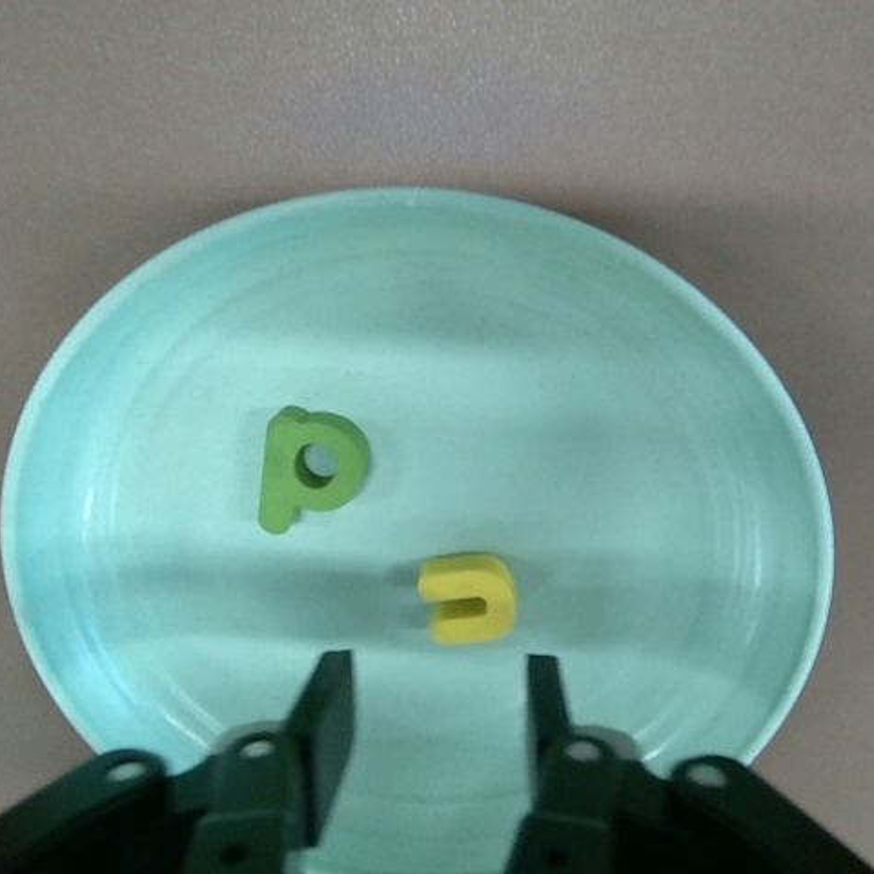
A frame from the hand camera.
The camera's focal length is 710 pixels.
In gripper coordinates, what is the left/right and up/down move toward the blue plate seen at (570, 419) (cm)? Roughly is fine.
right by 3 centimeters; up by 6 centimeters
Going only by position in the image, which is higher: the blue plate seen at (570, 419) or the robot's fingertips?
the blue plate seen at (570, 419)
